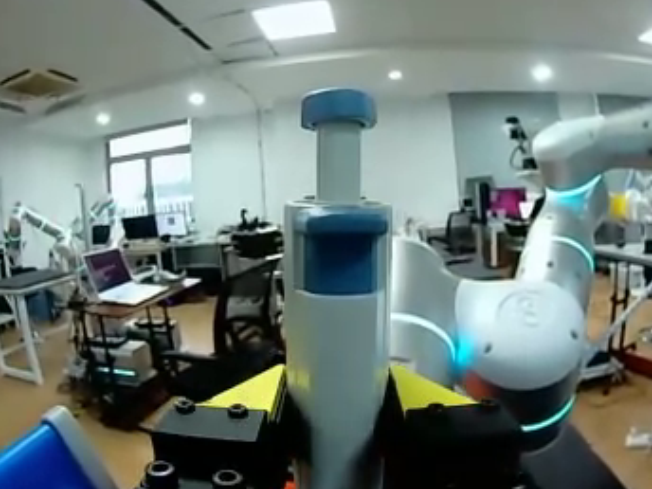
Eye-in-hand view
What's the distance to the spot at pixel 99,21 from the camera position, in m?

2.261 metres

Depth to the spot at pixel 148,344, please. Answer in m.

2.519 metres

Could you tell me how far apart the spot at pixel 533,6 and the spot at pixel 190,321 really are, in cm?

439.0 centimetres

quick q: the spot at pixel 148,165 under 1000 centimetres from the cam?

yes

